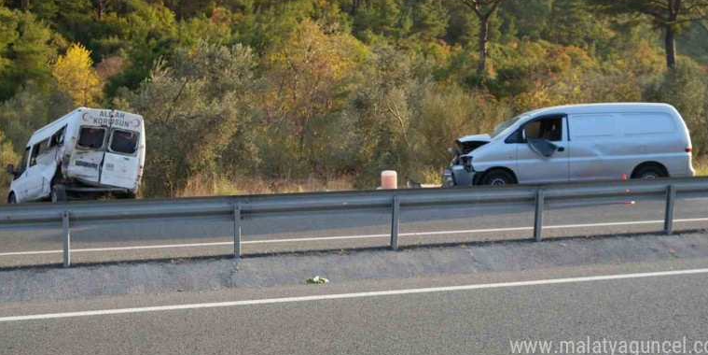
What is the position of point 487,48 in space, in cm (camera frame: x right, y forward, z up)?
(1206, 6528, 1169)

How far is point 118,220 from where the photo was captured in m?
7.67

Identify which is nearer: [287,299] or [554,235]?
[287,299]

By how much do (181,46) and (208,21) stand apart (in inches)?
465

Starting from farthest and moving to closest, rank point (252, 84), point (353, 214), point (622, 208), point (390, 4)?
point (390, 4) > point (252, 84) > point (622, 208) > point (353, 214)

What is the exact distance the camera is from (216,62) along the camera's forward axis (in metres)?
26.2

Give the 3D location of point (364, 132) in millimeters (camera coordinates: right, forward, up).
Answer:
(332, 23411, 1468)

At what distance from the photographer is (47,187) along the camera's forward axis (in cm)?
1564

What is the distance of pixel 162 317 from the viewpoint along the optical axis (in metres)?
6.22

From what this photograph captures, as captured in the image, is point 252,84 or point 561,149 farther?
point 252,84

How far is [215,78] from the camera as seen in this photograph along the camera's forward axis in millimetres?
25977

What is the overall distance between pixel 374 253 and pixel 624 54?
7785 centimetres

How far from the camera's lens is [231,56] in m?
26.8

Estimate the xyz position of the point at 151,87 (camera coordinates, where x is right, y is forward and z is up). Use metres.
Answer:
(-5.86, 20.84, 2.61)

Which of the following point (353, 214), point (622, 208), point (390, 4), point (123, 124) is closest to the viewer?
point (353, 214)

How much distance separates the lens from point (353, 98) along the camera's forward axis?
77.4ft

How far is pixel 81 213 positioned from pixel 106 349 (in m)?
2.58

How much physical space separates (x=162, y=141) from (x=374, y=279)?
1346 centimetres

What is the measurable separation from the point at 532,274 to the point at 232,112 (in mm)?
13571

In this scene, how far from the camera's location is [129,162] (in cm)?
1604

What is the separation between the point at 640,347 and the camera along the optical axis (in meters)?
5.57

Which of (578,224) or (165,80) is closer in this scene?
(578,224)

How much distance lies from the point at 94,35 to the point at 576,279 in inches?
2300
